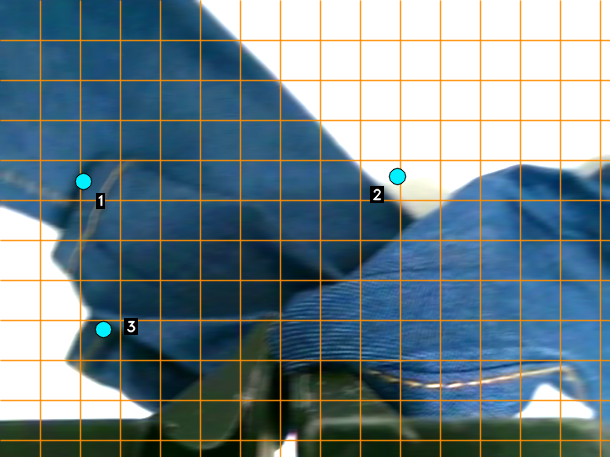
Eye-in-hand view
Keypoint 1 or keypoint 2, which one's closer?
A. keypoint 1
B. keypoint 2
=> A.
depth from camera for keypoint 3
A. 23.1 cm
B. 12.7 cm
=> A.
